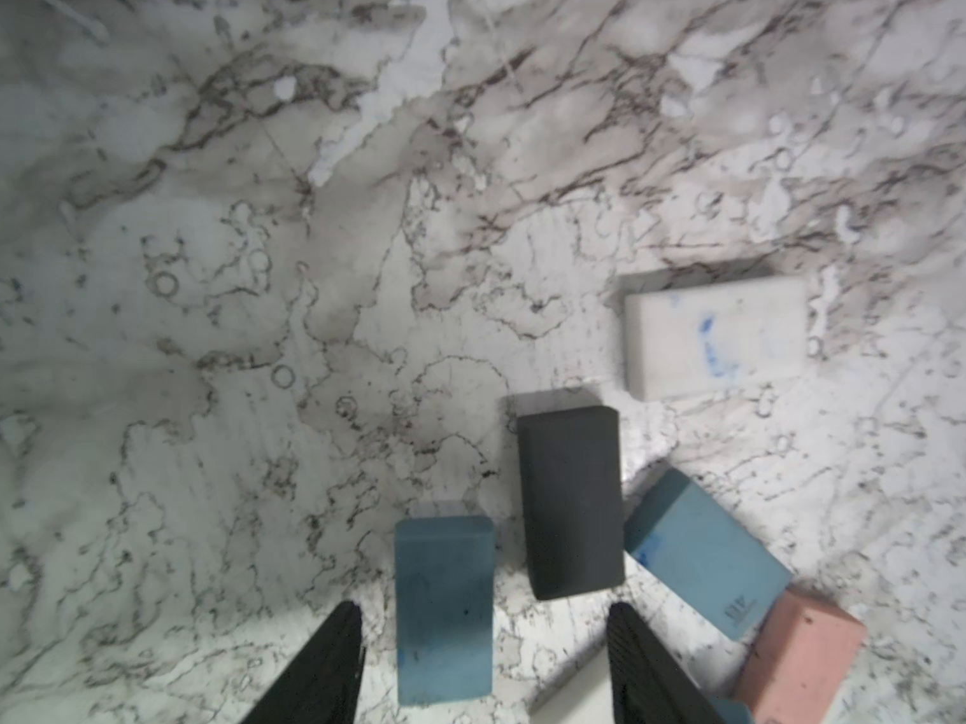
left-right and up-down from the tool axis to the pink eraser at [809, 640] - Right: 96 mm; down: 30 mm.
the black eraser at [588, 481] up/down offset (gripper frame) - Up: 21 mm.
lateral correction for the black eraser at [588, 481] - Right.
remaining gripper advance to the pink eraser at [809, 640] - 16 mm.
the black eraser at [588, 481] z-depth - 103 mm.
